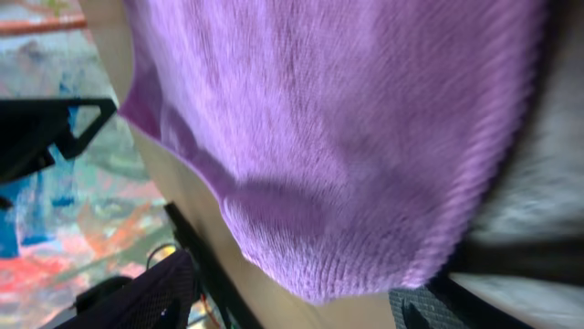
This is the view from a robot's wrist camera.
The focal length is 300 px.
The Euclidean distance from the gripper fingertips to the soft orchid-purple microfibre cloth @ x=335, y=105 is 5.4cm.
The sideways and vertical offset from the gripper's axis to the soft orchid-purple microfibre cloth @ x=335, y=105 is 1.4cm right and 5.0cm up.
